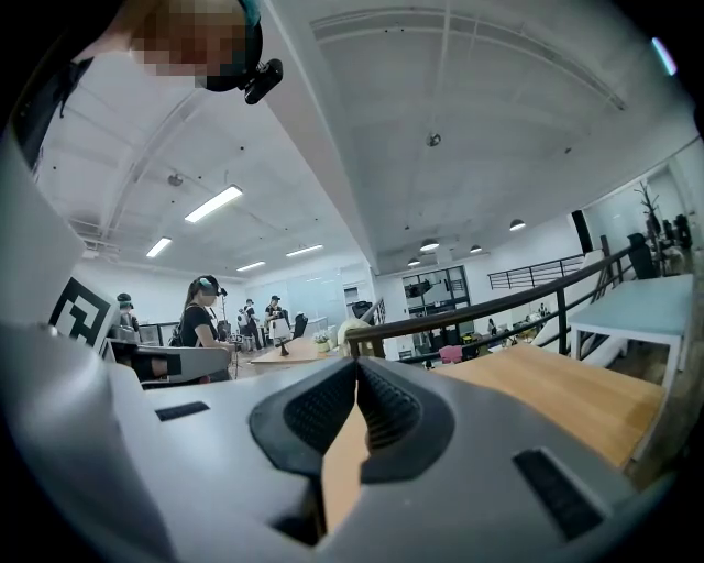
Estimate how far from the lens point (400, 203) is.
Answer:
Approx. 402.1cm
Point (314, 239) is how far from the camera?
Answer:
Approx. 568.1cm
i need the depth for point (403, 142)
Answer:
Approx. 227.8cm
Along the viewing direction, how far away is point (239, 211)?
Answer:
Approx. 339.6cm
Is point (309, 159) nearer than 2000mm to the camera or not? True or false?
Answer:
True
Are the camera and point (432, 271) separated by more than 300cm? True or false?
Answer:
True
